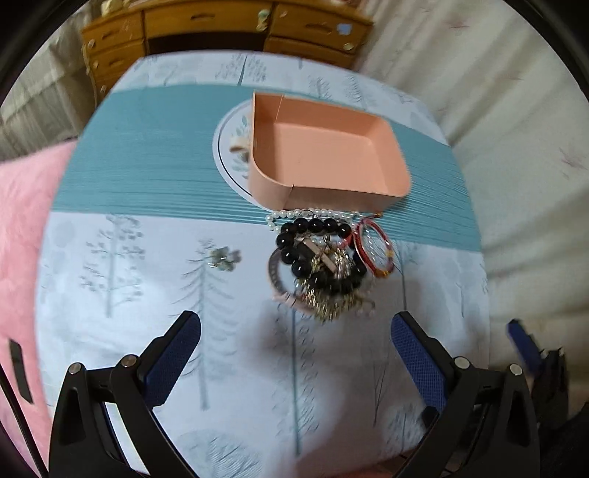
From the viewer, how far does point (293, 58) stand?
1.074ft

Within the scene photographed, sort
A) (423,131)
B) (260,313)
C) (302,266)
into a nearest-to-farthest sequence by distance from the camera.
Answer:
(302,266) < (260,313) < (423,131)

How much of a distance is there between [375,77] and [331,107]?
54.0 cm

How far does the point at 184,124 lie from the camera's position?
0.766 feet

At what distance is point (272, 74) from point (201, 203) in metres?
0.269

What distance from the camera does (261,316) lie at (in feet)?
0.646

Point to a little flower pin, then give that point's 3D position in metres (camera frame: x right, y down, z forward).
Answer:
(223, 259), at (-0.064, 0.009, 0.202)

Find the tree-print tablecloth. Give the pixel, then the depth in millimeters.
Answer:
(129, 331), 162 millimeters

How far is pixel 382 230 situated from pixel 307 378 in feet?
0.582

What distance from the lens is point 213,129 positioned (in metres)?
0.240

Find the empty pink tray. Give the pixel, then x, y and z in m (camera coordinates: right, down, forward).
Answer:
[328,162], at (0.043, -0.106, 0.260)

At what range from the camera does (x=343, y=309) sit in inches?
8.51

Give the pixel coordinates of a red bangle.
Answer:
(374,254)

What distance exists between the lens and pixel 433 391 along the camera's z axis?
6.2 cm

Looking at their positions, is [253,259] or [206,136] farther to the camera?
[206,136]

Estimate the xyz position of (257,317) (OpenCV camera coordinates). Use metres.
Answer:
(-0.032, 0.062, 0.196)

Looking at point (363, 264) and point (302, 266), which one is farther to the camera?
point (363, 264)

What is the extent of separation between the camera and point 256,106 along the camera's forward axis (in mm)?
225

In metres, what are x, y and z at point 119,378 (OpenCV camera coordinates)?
(-0.061, 0.046, 0.052)

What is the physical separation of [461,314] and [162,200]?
409 millimetres

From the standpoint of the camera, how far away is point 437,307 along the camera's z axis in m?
0.244
